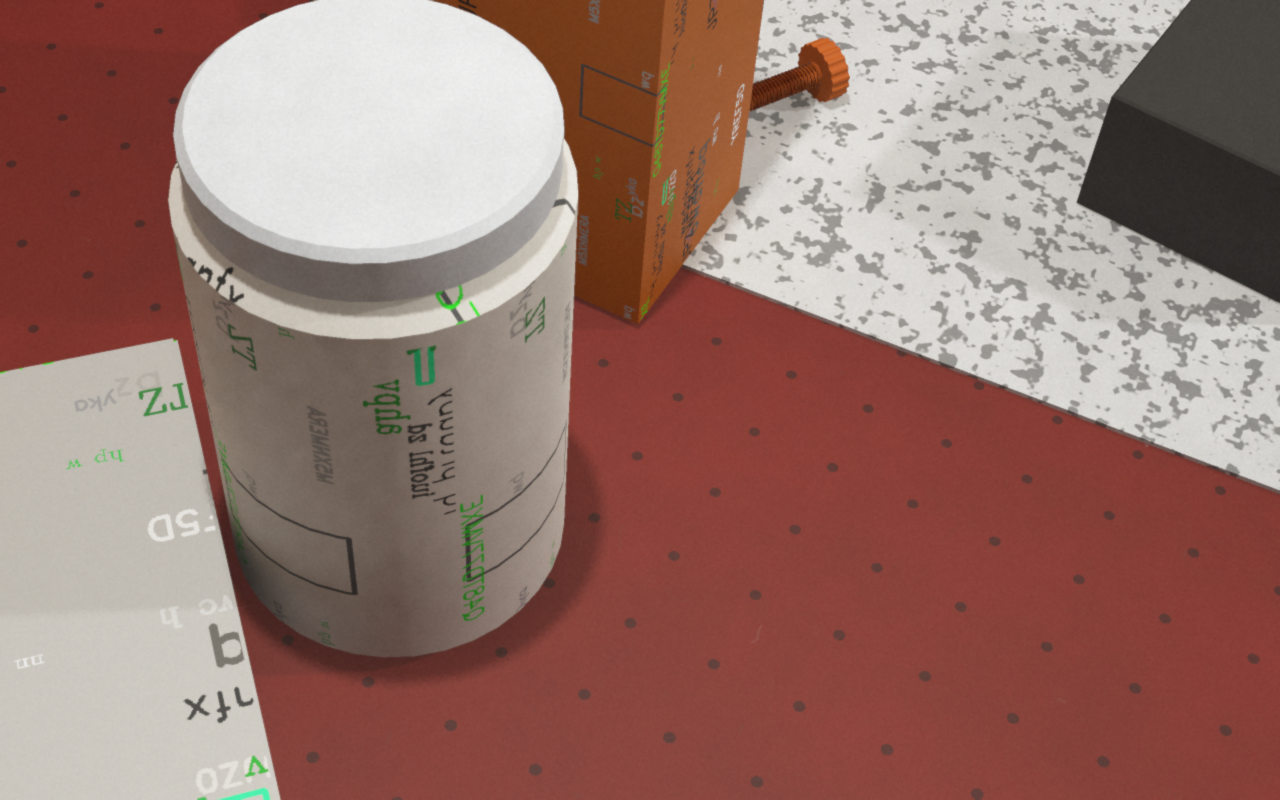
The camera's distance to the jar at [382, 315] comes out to 37.0 cm.
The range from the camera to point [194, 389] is 51.9 cm.
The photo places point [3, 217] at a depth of 55.5 cm.
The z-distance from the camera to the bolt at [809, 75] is 59.2 cm.
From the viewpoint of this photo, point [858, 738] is 46.3 cm away.
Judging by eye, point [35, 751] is 41.4 cm from the camera.
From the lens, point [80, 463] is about 46.2 cm away.
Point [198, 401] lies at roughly 51.6 cm from the camera.
